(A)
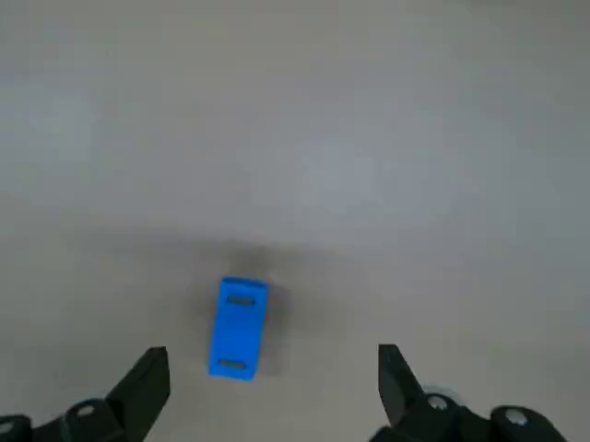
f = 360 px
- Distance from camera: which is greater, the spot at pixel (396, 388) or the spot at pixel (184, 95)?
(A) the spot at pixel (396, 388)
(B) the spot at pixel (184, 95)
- B
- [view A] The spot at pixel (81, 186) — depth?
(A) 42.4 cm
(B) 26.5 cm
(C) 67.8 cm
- A
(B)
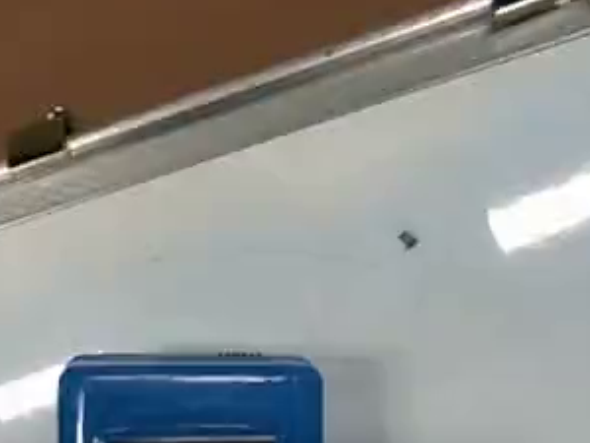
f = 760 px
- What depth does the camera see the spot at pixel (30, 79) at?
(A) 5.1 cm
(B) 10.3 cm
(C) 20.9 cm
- C
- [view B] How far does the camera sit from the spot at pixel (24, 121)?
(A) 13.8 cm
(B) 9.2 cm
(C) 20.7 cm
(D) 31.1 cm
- C
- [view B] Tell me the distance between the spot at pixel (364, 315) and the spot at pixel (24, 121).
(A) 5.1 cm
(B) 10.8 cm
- B
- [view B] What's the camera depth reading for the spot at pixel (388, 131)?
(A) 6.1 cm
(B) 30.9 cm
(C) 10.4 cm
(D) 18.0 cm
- D
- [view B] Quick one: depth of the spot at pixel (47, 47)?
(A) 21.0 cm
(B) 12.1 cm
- A
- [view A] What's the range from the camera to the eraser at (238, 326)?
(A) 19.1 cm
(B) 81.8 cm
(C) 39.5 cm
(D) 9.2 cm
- C
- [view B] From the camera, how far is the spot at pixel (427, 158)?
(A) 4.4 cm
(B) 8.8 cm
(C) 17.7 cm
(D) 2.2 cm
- C
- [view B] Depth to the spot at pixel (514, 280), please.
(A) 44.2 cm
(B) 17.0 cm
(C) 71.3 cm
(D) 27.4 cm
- B
